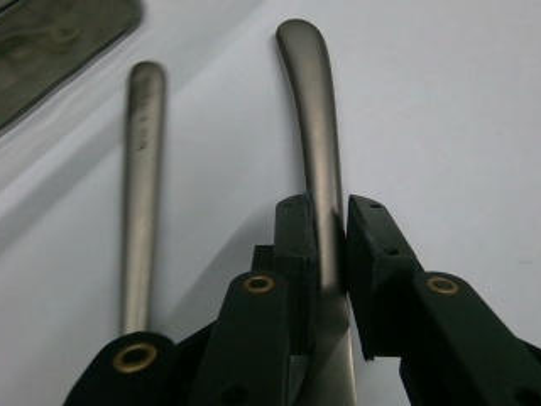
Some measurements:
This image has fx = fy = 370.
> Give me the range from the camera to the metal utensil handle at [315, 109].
Approximately 4.6 inches
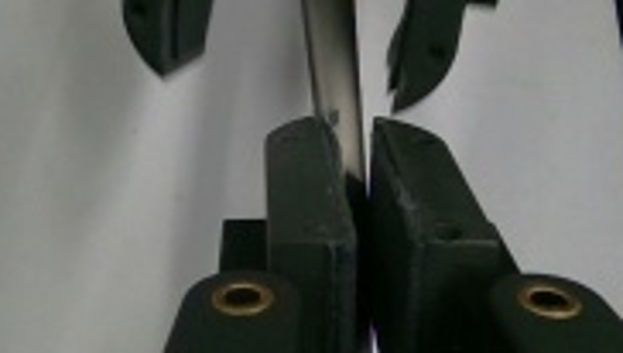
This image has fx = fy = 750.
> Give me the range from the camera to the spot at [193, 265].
Approximately 6.8 inches
